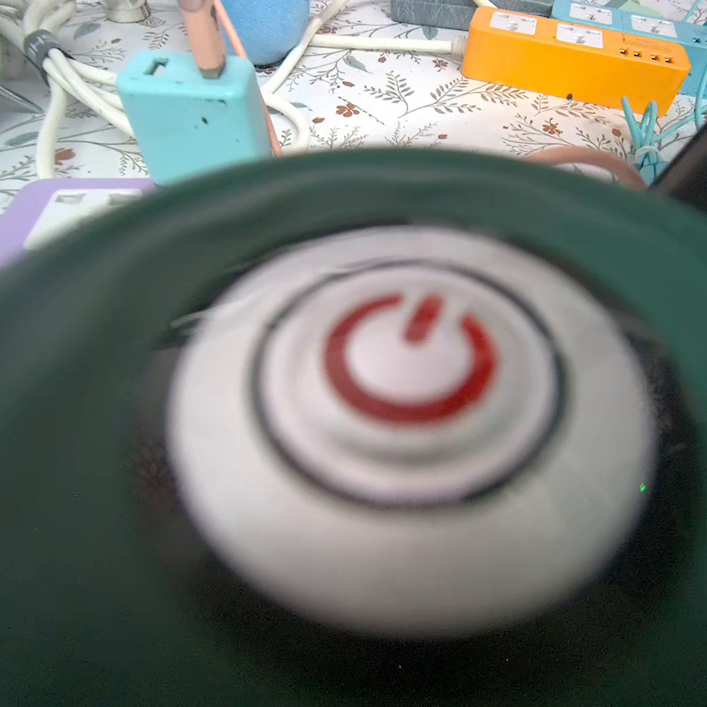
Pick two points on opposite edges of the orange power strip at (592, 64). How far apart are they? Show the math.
Real size ~ 15.2 cm
Opposite edges: (467, 41), (683, 82)
Size in the image = sqrt((683 - 467)**2 + (82 - 41)**2) = 220 px
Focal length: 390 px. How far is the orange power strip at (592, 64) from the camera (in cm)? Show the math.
Depth = focal length * real size / size in the image = 390 * 15.2 / 220 = 26.9 cm
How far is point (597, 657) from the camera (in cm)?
7.0
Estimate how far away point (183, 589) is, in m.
0.077
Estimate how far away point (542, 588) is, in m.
0.082
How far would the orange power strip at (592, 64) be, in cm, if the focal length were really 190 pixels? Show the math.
Depth = focal length * real size / size in the image = 190 * 15.2 / 220 = 13.1 cm
